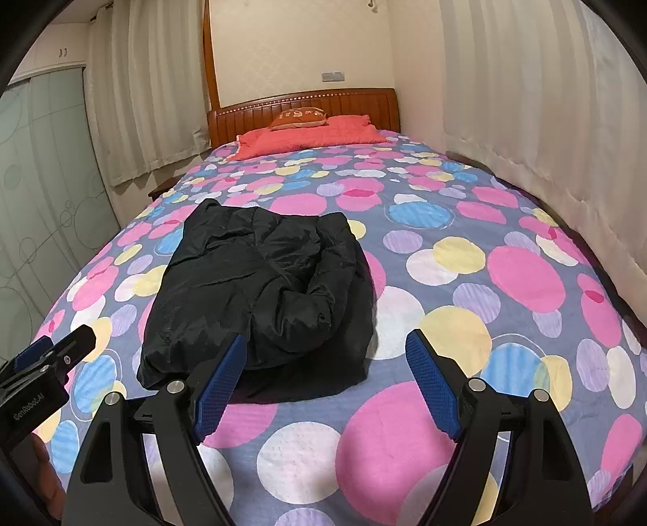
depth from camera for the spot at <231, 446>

7.4 in

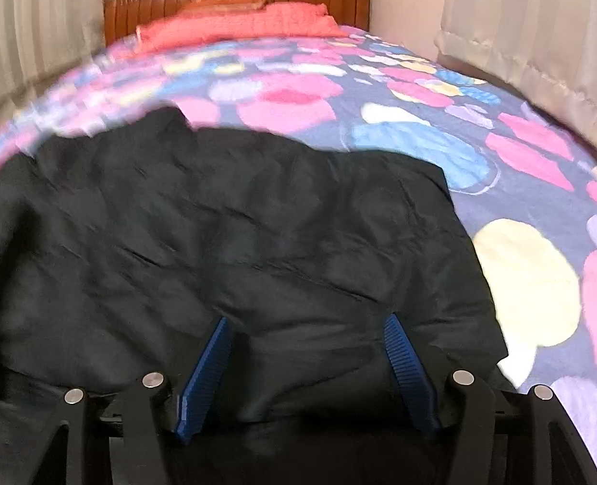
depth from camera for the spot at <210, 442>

3.4 in

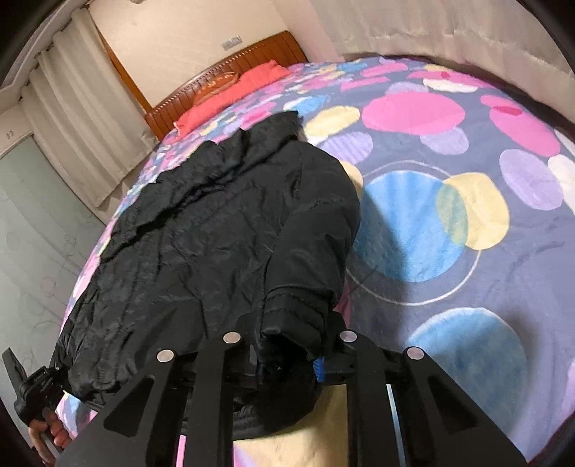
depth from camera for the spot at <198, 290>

7.2 in

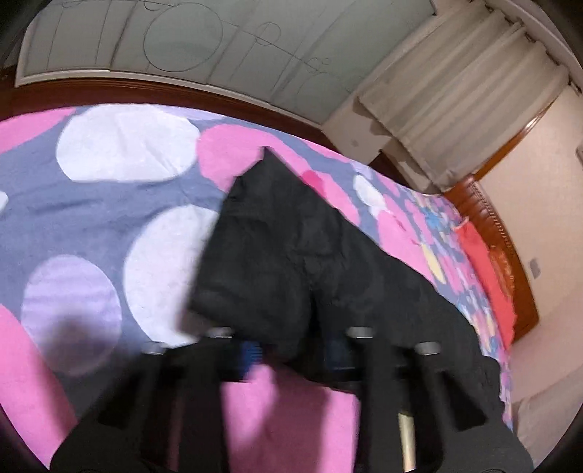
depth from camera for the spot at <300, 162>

8.6 in

